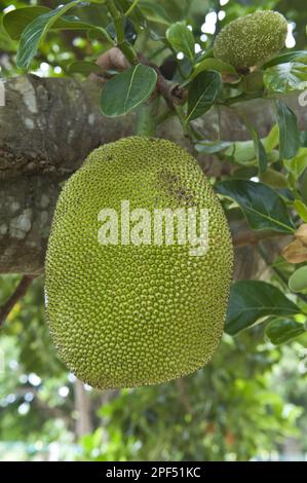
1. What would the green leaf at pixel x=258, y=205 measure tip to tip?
0.14m
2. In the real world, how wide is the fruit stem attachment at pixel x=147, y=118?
0.03m
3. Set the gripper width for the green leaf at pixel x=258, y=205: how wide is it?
0.07m
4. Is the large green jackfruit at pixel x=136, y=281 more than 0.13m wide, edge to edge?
yes
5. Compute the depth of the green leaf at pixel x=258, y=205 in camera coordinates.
1.49m
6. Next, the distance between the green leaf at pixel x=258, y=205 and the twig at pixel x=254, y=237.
0.23m
